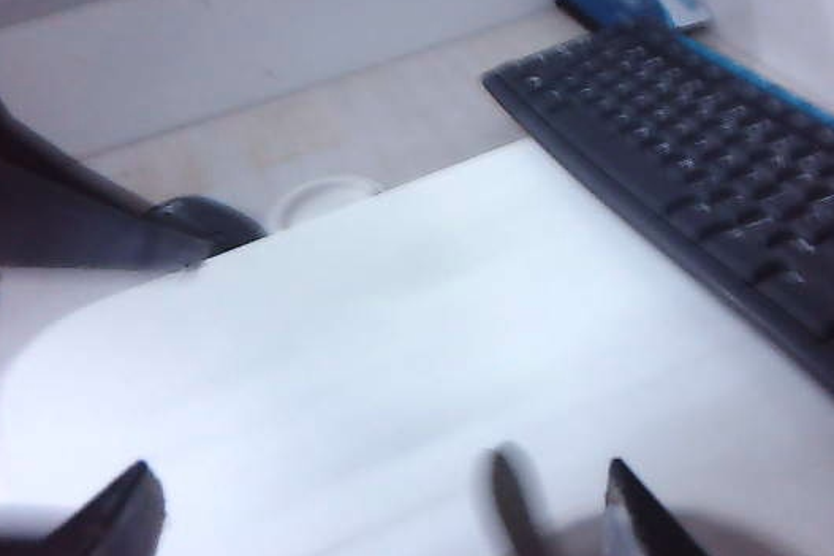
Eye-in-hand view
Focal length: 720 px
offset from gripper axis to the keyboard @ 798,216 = Right by 17.2 centimetres, then down by 11.1 centimetres
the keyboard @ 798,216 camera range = 34.9 centimetres
